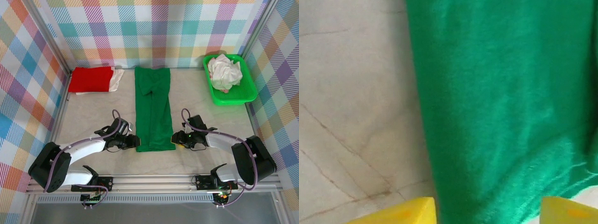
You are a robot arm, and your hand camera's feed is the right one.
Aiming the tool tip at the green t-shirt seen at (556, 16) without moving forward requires 2.5 cm right and 4.5 cm up.
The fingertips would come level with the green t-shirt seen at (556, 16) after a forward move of 5.0 cm.
